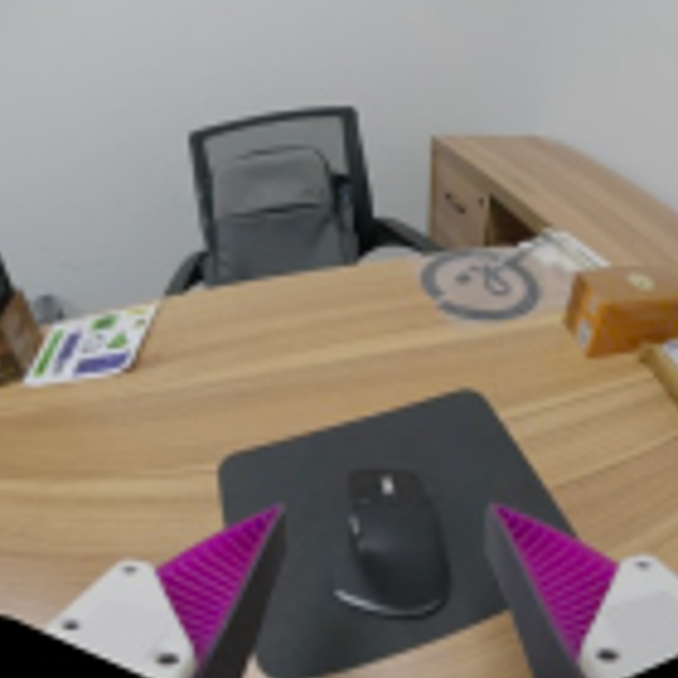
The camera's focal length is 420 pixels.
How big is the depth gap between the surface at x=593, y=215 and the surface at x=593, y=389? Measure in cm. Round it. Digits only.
34
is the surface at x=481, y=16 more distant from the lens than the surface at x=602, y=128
Yes.
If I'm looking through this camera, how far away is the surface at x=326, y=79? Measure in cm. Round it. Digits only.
135
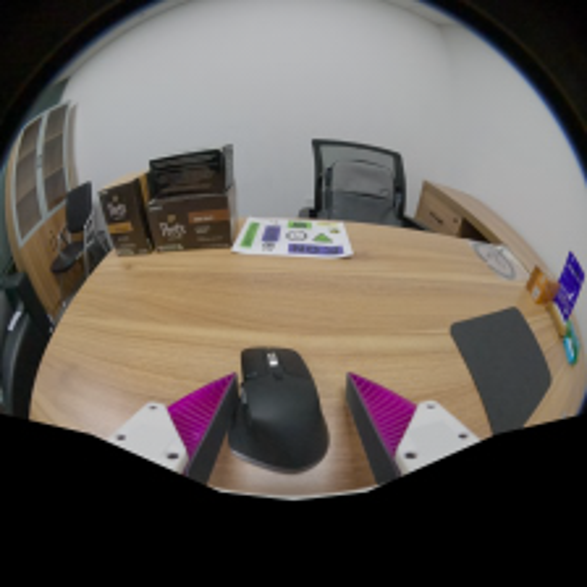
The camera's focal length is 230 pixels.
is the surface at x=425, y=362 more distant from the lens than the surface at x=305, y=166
No.
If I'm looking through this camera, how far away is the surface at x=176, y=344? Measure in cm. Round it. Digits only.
23
